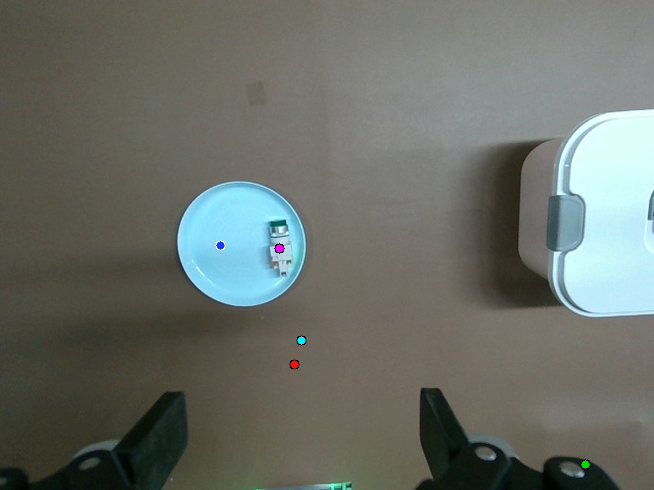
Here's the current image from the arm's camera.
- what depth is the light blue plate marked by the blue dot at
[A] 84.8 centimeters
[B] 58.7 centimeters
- B
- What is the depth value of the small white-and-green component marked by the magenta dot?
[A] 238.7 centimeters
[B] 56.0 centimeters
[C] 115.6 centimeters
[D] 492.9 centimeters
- B
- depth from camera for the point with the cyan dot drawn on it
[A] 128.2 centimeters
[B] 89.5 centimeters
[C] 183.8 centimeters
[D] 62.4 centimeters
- D
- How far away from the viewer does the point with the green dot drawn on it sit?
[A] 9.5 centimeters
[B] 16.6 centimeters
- A
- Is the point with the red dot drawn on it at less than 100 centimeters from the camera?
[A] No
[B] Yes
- B
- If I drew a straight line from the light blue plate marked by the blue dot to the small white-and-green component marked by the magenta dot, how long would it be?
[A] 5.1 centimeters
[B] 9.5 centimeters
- B
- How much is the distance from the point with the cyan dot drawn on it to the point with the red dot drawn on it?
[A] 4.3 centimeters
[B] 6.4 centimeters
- A
